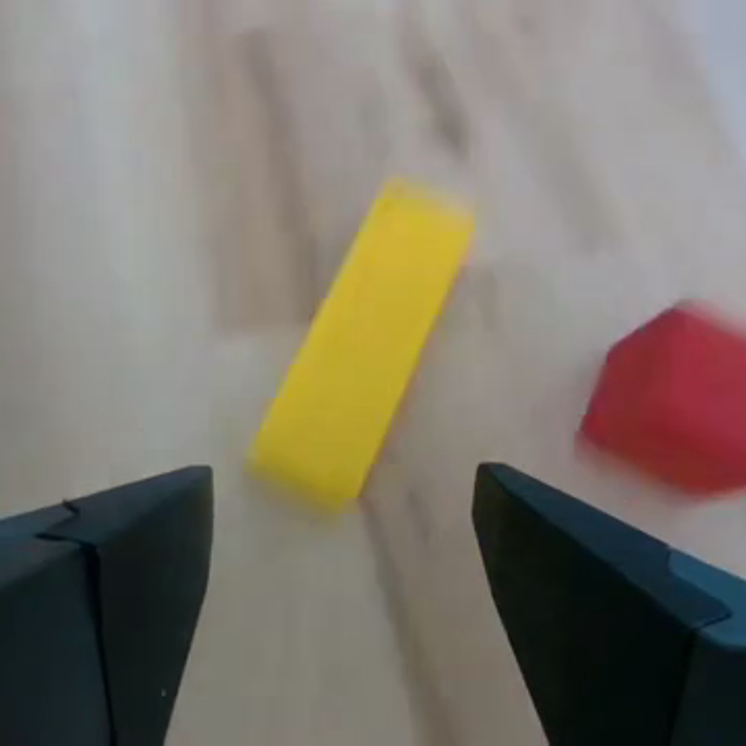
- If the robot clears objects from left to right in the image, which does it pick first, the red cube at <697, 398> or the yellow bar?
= the yellow bar
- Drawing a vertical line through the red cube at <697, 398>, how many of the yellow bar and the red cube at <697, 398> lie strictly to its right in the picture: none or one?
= none
